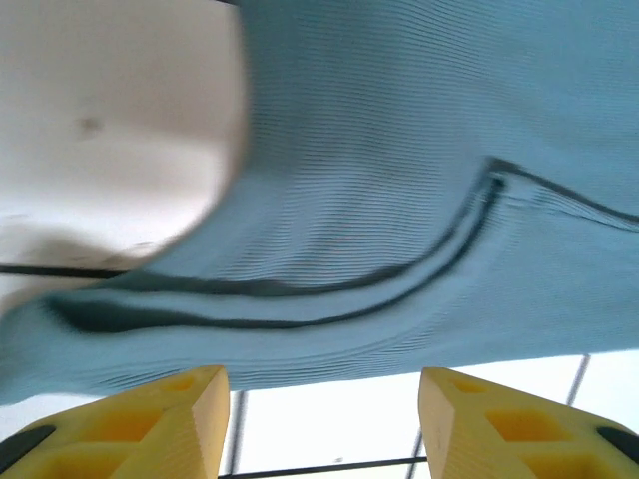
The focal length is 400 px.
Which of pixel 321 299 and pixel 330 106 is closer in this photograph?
pixel 330 106

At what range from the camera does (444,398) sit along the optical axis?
7.6 centimetres

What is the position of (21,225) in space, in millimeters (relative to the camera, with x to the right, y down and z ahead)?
(-99, -6, 131)

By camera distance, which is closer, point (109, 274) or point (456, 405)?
point (456, 405)

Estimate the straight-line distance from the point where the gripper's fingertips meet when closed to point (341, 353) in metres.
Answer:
0.089

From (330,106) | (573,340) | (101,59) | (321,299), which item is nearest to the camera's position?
(101,59)

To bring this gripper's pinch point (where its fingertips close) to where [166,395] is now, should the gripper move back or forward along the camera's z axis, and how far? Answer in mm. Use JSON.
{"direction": "back", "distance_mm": 19}

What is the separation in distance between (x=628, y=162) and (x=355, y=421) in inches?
7.34

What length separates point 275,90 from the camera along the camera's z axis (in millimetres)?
140

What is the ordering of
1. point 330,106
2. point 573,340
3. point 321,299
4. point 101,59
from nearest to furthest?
point 101,59, point 330,106, point 321,299, point 573,340

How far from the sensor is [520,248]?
7.52 inches

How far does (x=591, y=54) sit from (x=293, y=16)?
5.22 inches

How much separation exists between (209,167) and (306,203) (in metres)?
0.039

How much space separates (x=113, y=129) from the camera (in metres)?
0.130

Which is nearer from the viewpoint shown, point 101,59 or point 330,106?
point 101,59

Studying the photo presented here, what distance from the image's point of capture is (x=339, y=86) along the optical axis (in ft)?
0.478

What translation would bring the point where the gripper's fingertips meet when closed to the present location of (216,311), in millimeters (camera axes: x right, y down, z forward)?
(-42, -6, 65)

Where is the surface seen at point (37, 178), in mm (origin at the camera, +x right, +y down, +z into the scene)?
(-92, -21, 129)

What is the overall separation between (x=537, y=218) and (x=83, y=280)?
0.648 feet

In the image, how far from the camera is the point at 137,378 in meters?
0.157

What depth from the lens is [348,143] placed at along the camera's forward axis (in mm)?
153

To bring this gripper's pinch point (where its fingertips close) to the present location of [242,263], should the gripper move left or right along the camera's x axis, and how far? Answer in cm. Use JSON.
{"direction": "left", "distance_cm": 3.1}

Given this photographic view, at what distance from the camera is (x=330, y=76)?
0.144 metres

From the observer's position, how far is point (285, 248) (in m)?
0.159

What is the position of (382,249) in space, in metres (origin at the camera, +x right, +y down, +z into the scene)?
(0.028, 0.003, 0.171)

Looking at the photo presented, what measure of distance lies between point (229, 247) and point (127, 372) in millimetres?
65

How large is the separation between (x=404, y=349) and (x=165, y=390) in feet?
0.447
